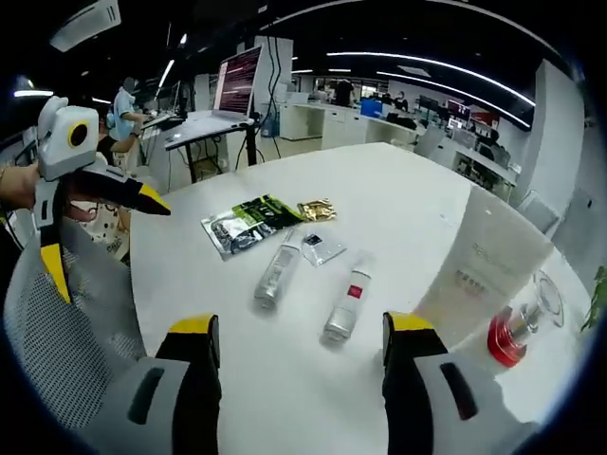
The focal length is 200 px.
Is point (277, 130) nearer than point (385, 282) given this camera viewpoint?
No

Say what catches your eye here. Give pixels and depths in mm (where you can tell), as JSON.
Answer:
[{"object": "white tube", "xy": [482, 276]}, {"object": "gold sachet", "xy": [316, 210], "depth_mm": 383}, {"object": "pump bottle", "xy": [518, 327]}, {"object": "small clear packet", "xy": [321, 247]}]

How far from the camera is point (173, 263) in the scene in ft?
0.868

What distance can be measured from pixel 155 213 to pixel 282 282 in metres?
0.173

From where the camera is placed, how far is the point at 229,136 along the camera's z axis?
1.845 meters

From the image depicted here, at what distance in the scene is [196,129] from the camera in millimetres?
489

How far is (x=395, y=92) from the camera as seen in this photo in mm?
4427

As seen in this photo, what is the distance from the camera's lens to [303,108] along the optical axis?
10.727ft

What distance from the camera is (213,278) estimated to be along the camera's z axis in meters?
0.251

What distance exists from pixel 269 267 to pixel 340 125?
9.449 feet

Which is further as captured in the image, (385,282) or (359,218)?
(359,218)

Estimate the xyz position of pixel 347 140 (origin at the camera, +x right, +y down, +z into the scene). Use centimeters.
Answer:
(67.1, -125.3, 261.1)

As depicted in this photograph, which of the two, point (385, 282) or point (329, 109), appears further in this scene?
point (329, 109)

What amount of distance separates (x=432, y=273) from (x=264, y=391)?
0.943 feet

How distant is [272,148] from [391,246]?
327.6cm

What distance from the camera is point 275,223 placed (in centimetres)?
34.7

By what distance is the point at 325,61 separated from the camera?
4.079 m

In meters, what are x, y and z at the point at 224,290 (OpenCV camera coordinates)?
(-0.098, 0.080, 0.237)
